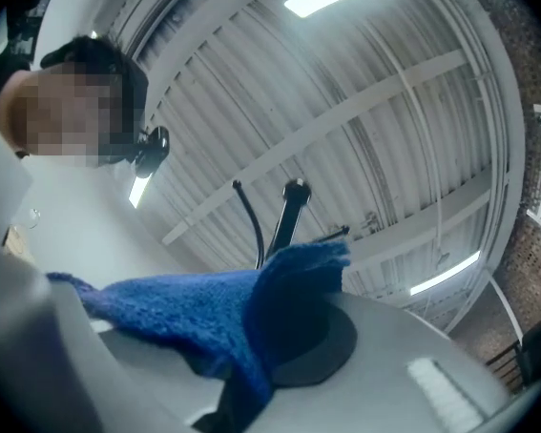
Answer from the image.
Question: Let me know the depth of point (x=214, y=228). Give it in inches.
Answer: 94.0 inches.

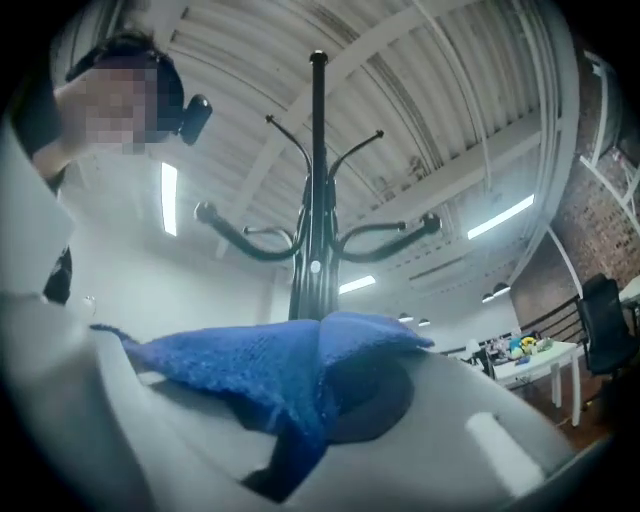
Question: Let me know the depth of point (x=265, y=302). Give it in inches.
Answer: 121.1 inches.

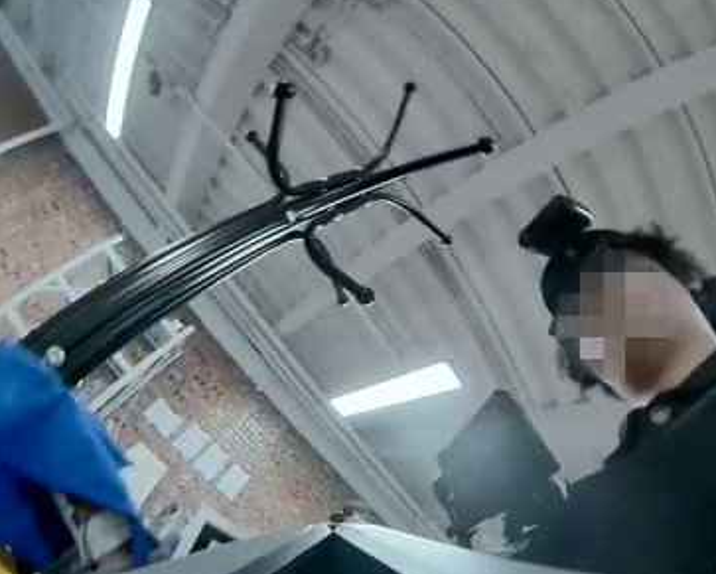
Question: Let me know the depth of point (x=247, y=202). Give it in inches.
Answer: 104.5 inches.

